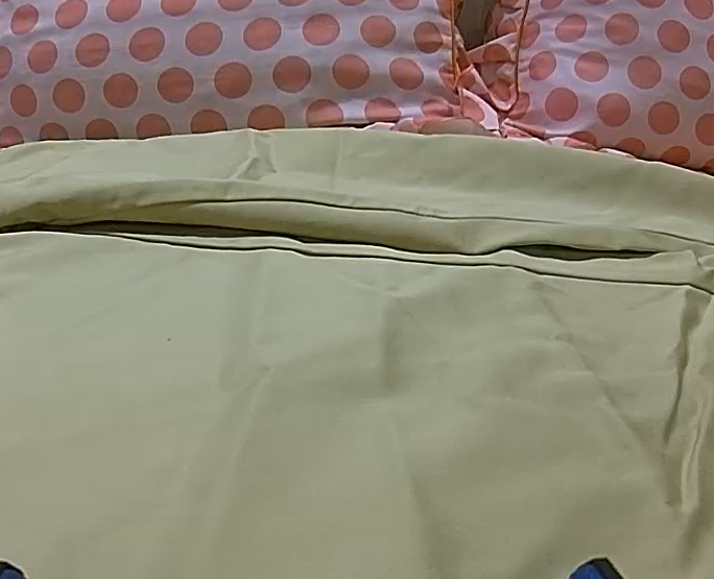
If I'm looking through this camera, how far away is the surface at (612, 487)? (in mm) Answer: I'd estimate 140 mm.
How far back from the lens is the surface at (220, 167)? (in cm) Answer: Its depth is about 35.7 cm.
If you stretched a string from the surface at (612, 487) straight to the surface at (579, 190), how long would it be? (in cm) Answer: Just about 25.9 cm.
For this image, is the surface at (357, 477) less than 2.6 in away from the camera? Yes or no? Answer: No.
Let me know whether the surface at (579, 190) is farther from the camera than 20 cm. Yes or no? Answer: Yes.
